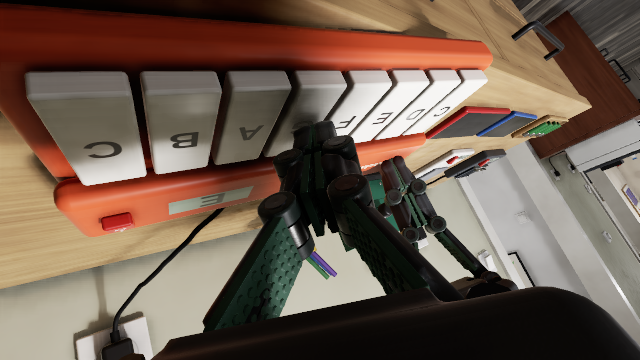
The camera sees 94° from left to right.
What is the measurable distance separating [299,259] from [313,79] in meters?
0.09

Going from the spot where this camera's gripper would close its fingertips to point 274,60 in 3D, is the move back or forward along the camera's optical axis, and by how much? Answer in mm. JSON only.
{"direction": "back", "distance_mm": 26}

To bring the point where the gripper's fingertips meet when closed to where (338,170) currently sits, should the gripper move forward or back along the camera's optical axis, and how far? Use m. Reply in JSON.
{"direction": "back", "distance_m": 0.045}

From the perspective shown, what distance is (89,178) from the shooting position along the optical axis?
0.502 feet

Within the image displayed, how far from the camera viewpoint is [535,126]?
2.095 ft

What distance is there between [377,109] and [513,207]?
8.743 feet

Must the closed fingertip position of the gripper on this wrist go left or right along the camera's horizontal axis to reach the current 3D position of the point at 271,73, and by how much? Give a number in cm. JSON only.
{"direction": "left", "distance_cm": 2.3}

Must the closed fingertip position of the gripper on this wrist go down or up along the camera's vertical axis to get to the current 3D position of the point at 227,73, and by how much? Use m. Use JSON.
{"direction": "up", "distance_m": 0.033}

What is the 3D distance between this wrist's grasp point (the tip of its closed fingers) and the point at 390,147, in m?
0.13

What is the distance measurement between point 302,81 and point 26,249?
339mm

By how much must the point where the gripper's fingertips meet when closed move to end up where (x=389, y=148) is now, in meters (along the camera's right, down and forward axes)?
(0.066, -0.015, 0.111)

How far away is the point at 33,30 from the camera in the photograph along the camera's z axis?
0.10 meters

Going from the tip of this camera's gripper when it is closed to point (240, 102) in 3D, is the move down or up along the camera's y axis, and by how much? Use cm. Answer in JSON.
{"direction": "up", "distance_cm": 2.2}

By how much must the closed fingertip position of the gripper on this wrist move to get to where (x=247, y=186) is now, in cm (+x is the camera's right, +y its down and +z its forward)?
(-5.5, 1.9, 5.9)

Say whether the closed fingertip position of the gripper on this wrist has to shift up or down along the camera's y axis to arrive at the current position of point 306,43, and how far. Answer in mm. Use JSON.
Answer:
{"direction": "up", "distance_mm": 55}

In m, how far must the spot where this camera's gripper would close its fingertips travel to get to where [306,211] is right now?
0.05

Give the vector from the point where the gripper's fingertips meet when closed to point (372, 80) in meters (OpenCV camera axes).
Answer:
(0.031, -0.043, 0.003)

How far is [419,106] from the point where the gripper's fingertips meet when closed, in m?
0.10

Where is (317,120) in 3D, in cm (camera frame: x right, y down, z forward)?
(-0.2, -3.7, 18.7)

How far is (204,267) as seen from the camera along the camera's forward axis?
0.55 m
